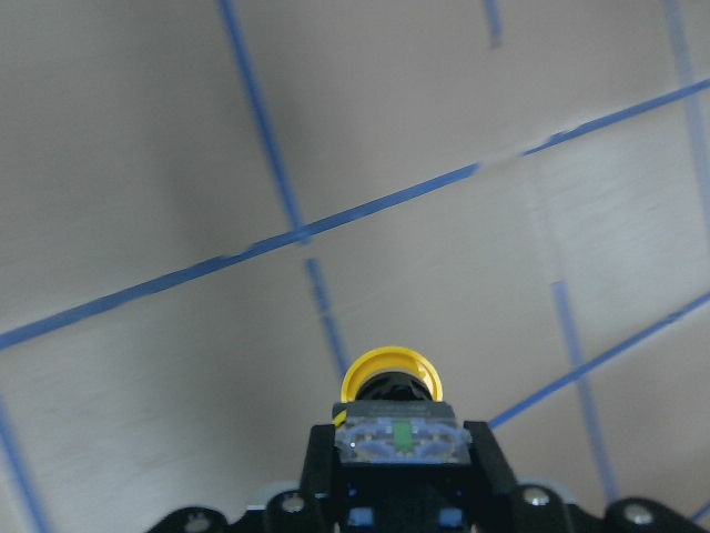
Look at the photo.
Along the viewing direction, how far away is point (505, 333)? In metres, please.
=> approximately 0.510 m
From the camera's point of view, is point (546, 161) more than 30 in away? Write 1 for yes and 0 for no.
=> 0
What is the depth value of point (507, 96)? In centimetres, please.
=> approximately 50.5 cm
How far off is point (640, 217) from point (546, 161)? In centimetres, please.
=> approximately 14.4 cm
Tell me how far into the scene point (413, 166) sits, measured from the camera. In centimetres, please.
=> approximately 46.9 cm
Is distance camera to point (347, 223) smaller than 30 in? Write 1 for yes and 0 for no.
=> 1
